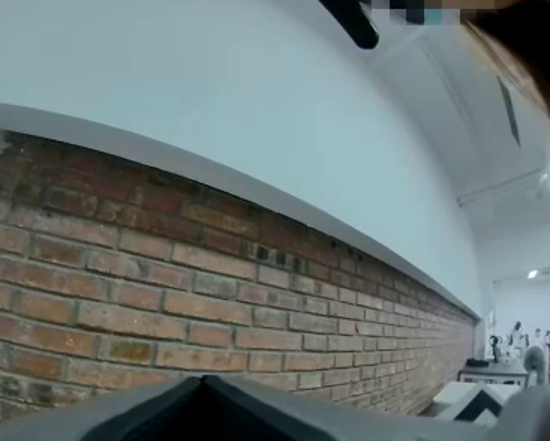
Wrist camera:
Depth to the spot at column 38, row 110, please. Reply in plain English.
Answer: From the viewpoint of this photo, the spot at column 38, row 110 is 25.4 cm away.
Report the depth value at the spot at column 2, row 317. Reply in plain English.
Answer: In camera coordinates, the spot at column 2, row 317 has a depth of 19.1 cm.
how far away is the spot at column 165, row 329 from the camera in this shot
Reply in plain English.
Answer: Looking through the camera, the spot at column 165, row 329 is about 40.1 cm away.
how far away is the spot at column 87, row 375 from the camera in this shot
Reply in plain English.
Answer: Along the camera's viewing axis, the spot at column 87, row 375 is 26.2 cm out.
